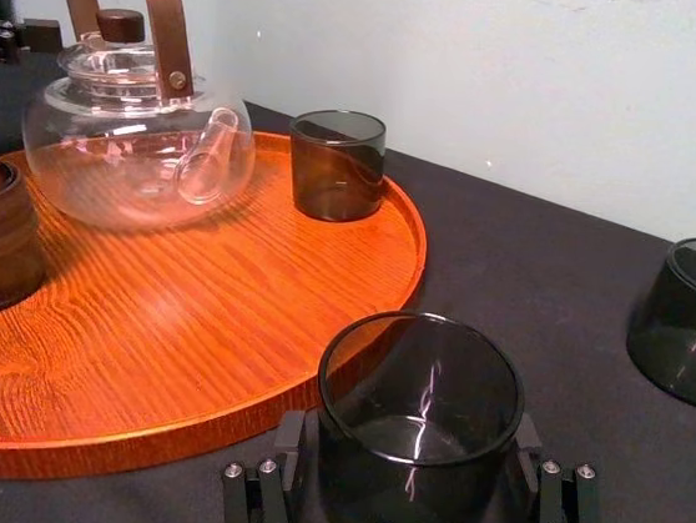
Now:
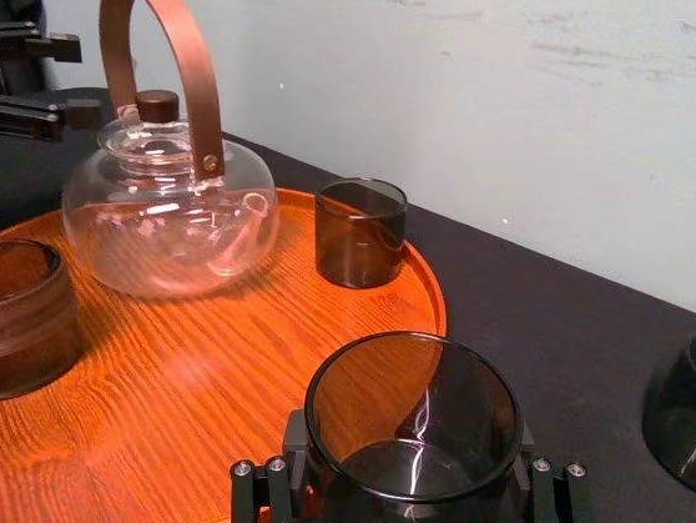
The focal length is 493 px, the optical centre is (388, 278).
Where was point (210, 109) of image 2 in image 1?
[175, 19]
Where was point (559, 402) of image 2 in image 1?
[542, 322]
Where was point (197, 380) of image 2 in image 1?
[167, 302]
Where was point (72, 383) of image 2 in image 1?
[35, 306]
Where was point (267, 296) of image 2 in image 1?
[243, 229]
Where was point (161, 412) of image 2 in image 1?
[128, 331]
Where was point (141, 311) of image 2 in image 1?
[109, 242]
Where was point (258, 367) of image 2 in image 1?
[232, 291]
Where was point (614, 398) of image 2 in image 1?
[598, 318]
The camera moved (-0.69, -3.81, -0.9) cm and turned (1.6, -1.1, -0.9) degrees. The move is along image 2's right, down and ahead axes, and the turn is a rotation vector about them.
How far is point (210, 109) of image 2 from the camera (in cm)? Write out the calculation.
Match in image 1: (175, 19)
Lens distortion: small
With the camera's turn undone = (175, 19) rotated by (-1.6, 1.1, 0.9) degrees = (193, 35)
Shift in y = 35 - 109 = -74 px
Pixels from centre = 35 - 278 = -243 px
Depth = (focal length · move down - pixels from centre · move ahead) / shift = (493 · (-3.81) - (-243) · (-0.9)) / (-74) = (-1878.33 - 218.7) / (-74) = -2097.03 / (-74) = 28.3 cm
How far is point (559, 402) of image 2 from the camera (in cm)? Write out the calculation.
Match in image 1: (542, 322)
Lens distortion: small
With the camera's turn undone = (542, 322) rotated by (-1.6, 1.1, 0.9) degrees = (552, 339)
Shift in y = 339 - 402 = -63 px
Pixels from centre = 339 - 278 = 61 px
Depth = (focal length · move down - pixels from centre · move ahead) / shift = (493 · (-3.81) - 61 · (-0.9)) / (-63) = (-1878.33 - (-54.9)) / (-63) = -1823.43 / (-63) = 28.9 cm
